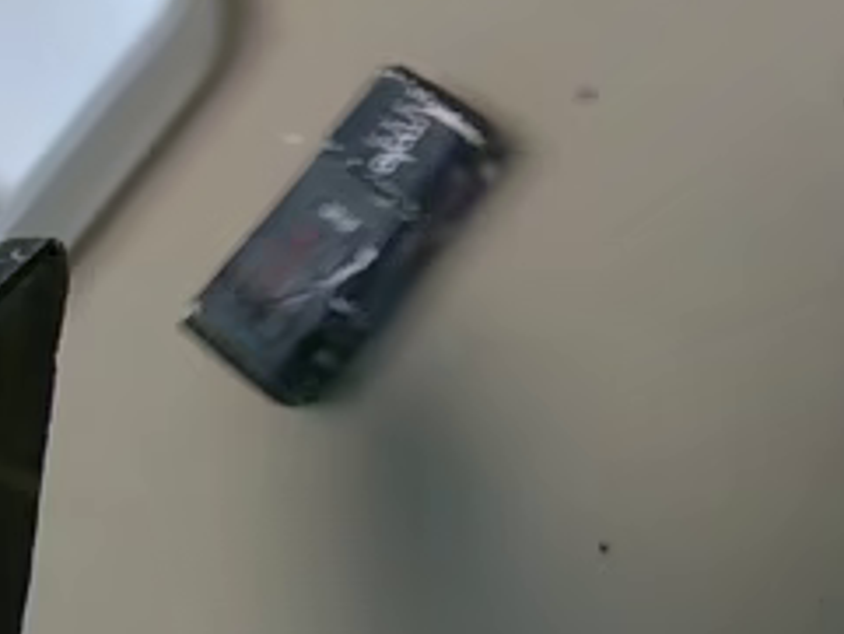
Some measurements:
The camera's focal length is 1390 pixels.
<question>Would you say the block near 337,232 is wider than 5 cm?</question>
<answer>No</answer>
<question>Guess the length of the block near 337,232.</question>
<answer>4.3 cm</answer>
